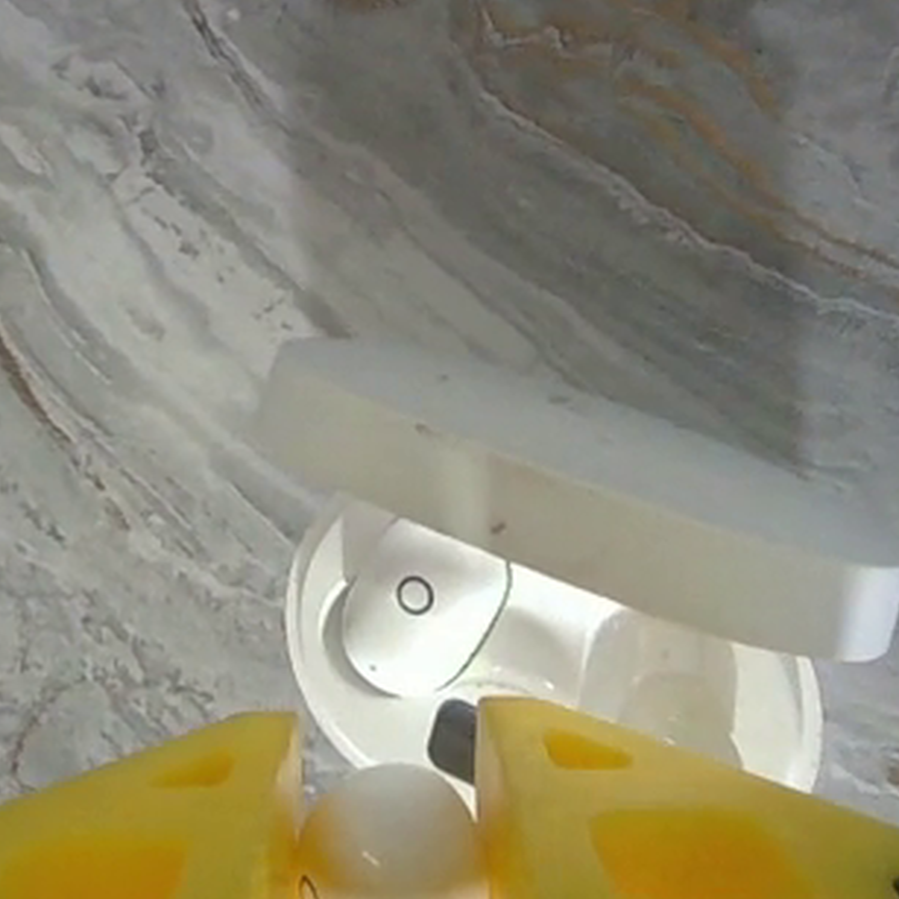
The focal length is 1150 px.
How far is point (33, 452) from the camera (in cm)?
16.8
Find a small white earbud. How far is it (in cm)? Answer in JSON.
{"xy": [423, 601], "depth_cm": 12.5}
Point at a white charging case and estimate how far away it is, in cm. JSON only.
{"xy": [683, 572], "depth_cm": 8.4}
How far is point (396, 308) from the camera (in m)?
0.15
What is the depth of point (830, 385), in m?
0.13
